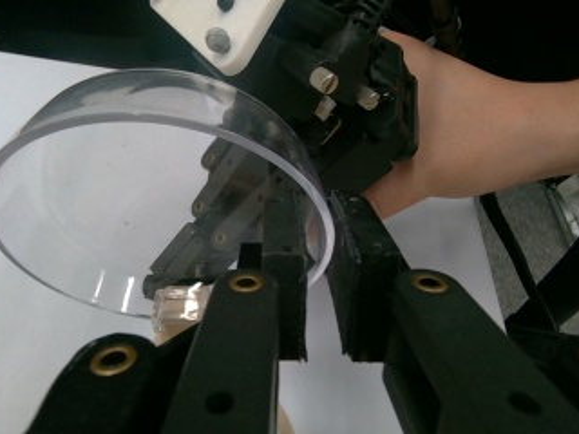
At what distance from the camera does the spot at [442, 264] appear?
About 10.9 inches from the camera.
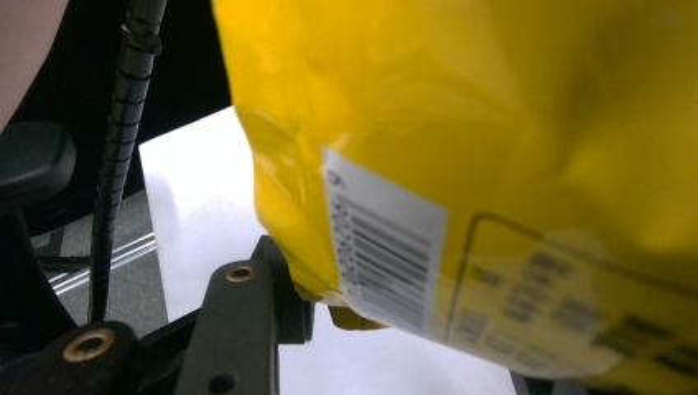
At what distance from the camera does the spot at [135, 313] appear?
About 39.6 inches from the camera.
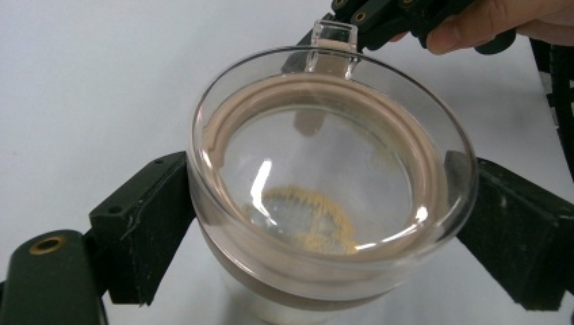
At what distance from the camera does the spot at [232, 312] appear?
About 5.8 inches from the camera.
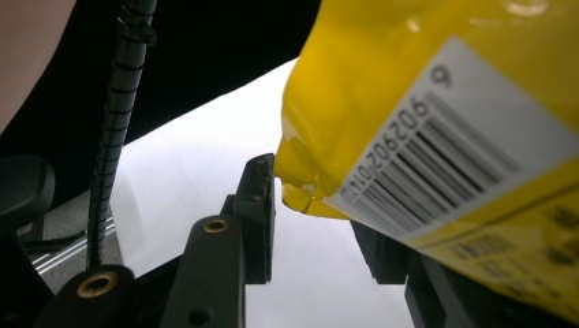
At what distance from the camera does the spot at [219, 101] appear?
About 16.0 inches from the camera.
